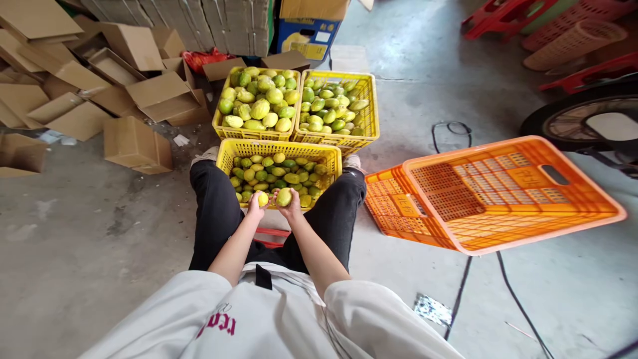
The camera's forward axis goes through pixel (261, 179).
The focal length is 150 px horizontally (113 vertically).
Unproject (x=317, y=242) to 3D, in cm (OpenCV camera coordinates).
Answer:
(12.7, 18.8, 35.0)

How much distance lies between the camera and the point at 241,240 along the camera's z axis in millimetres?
376

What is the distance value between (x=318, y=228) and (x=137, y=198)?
96.7 centimetres

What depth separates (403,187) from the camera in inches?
22.49

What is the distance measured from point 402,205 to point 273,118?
683 millimetres

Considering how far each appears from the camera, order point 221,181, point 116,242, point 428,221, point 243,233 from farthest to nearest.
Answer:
point 116,242, point 428,221, point 221,181, point 243,233

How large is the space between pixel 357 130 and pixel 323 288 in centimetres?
77.0

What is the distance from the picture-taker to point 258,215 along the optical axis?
468mm

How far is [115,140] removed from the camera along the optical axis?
0.67 meters

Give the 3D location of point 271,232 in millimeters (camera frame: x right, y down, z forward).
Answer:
(44, 298, 665)

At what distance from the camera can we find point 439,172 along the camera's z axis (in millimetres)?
864

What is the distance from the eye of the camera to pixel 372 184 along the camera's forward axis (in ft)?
2.36

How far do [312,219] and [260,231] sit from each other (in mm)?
306

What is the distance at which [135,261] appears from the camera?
0.77m

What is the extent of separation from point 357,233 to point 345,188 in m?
0.52

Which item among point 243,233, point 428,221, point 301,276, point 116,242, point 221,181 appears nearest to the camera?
point 301,276

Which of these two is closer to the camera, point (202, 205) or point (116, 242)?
point (202, 205)

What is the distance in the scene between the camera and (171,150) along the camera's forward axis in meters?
0.91

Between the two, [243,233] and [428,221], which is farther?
[428,221]

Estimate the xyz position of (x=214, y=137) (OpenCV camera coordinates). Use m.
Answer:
(-0.291, -0.347, 0.963)

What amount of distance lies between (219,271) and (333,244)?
0.27m

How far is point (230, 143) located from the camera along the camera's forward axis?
2.174 feet

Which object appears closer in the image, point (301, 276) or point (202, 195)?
point (301, 276)
